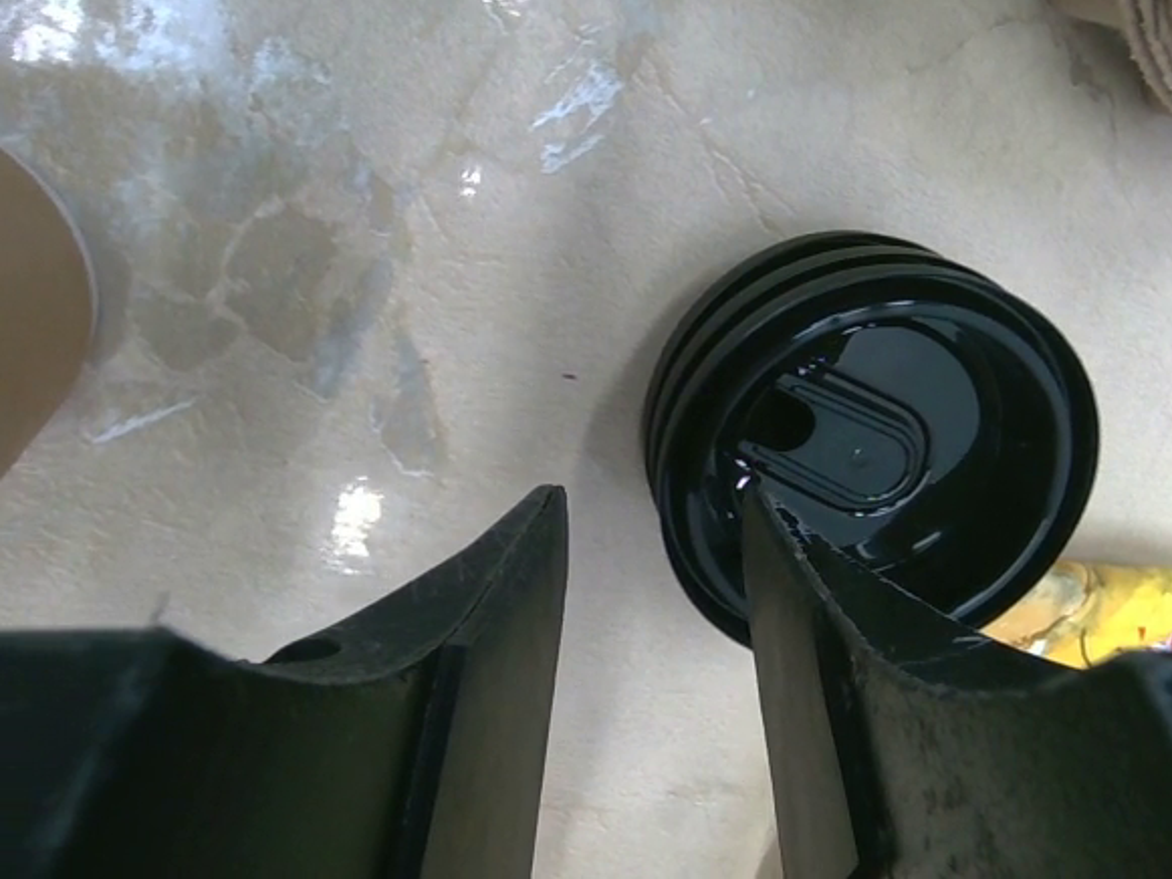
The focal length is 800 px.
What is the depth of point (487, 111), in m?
0.16
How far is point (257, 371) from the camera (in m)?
0.16
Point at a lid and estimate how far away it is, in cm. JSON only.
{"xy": [854, 373], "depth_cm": 16.7}
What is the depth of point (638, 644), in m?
0.21
